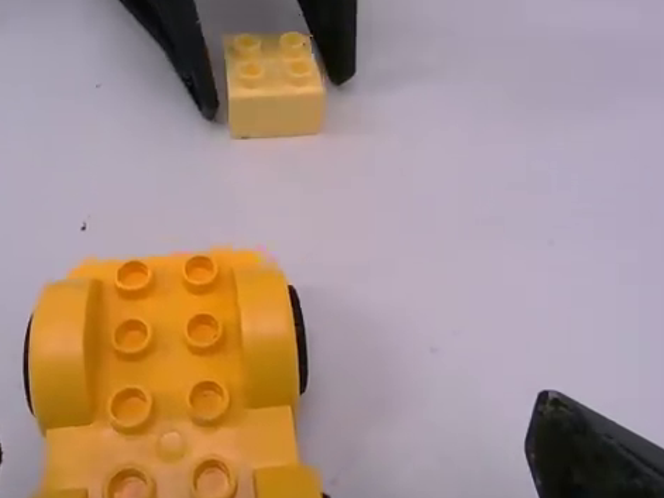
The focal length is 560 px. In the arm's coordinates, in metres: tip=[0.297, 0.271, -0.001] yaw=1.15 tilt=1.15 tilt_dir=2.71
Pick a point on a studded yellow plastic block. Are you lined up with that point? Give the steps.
Studded yellow plastic block: at (162, 359)
Spot straight below the gripper: (258, 461)
Offset right in the picture ≈ -0.021 m
Offset up in the picture ≈ 0.021 m
Picture right, in the arm's axes = (cos(yaw), sin(yaw)) = (cos(1.15), sin(1.15)) = (0.408, 0.913)
Picture up, in the arm's axes = (-sin(yaw), cos(yaw)) = (-0.913, 0.408)
Move = offset right × picture right + offset up × picture up = -0.021 × (0.408, 0.913) + 0.021 × (-0.913, 0.408) = (-0.028, -0.011) m
Target = tip + move = (0.297, 0.271) + (-0.028, -0.011) = (0.269, 0.260) m
Distance to move = √((-0.028)² + (-0.011)²) = 0.030 m
Lined up (within 0.02 m)? 0.030 ≥ 0.02, so no
